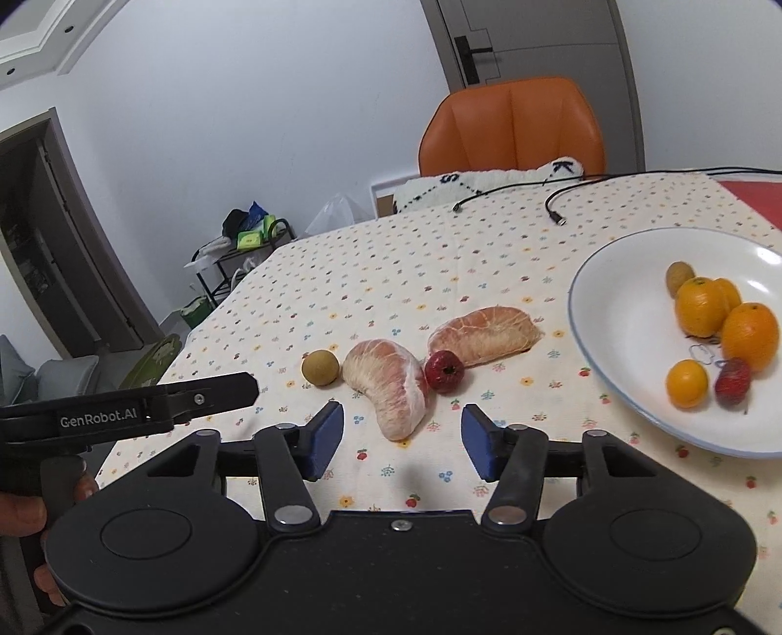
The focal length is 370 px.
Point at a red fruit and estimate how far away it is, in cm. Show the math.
Pixel: (444, 371)
Endpoints: (432, 389), (454, 354)
Size in the image = √((454 − 432)² + (389 − 354)²) = 41 px
Real size ≈ 2.5 cm
Depth = focal length × real size / size in the image = 370 × 2.5 / 41 = 22.6 cm
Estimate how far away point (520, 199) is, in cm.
46.2
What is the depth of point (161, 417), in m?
0.128
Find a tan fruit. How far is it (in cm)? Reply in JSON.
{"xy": [678, 276], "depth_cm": 20.1}
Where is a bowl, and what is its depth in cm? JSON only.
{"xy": [626, 313], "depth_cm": 21.5}
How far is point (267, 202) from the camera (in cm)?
185.6
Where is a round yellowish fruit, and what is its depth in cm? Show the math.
Pixel: (320, 368)
Endpoints: (312, 352), (328, 384)
Size in the image = √((328 − 312)² + (384 − 352)²) = 36 px
Real size ≈ 2.6 cm
Depth = focal length × real size / size in the image = 370 × 2.6 / 36 = 26.7 cm
